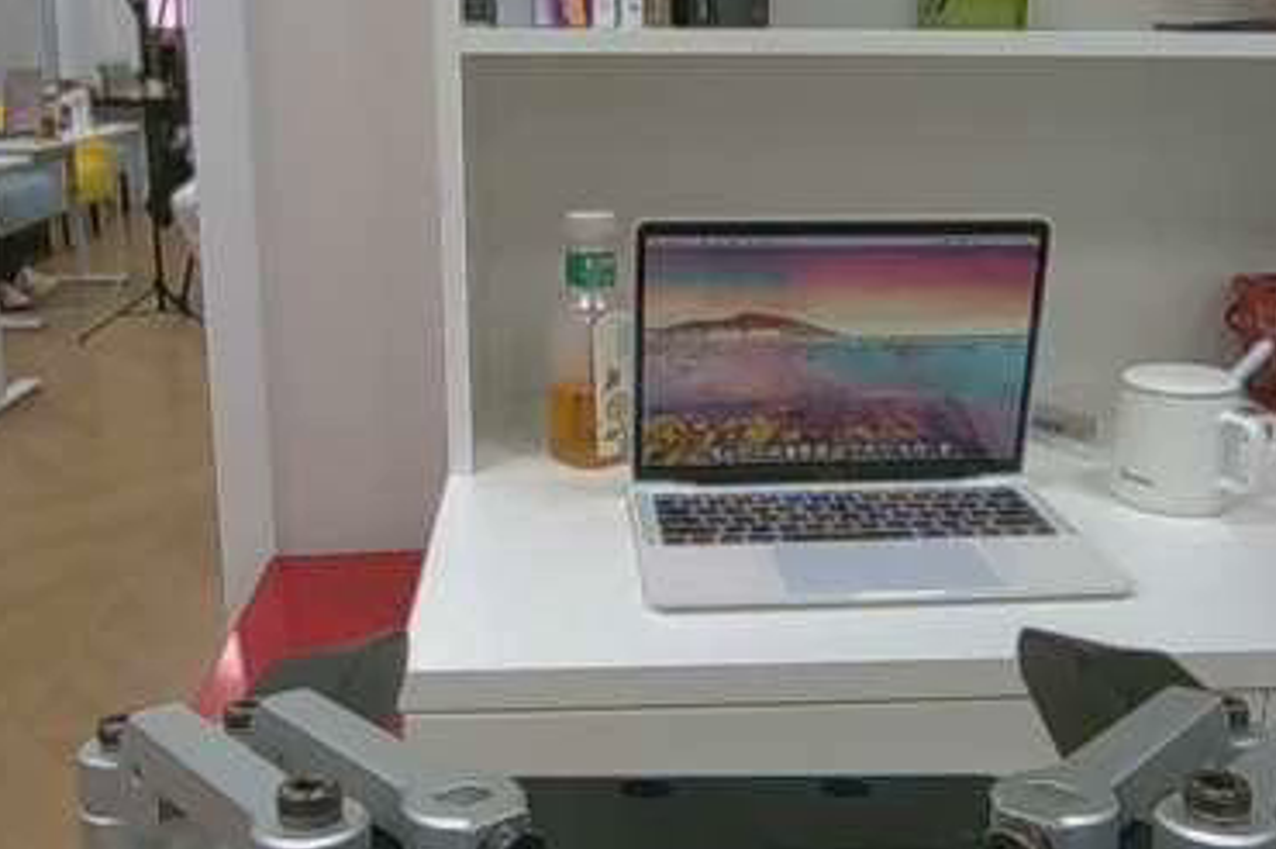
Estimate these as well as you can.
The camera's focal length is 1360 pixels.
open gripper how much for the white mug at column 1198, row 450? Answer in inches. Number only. 4.1
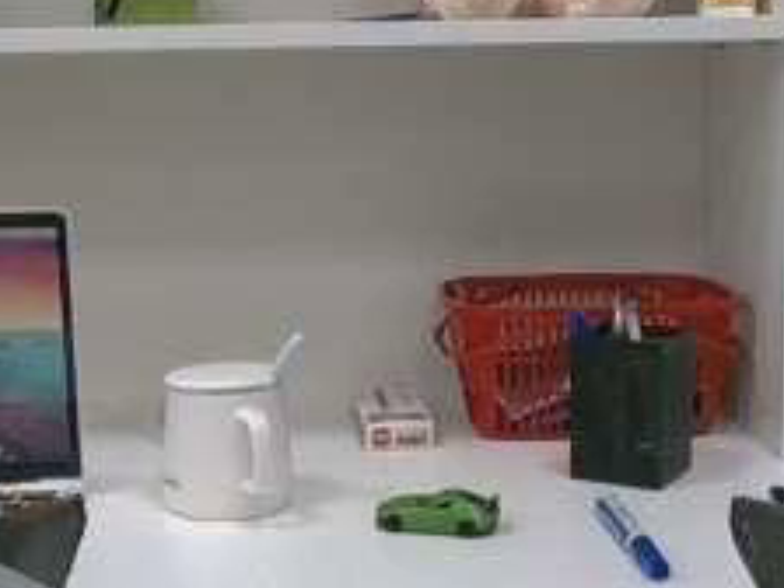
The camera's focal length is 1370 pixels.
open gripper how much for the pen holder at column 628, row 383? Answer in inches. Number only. 3.5
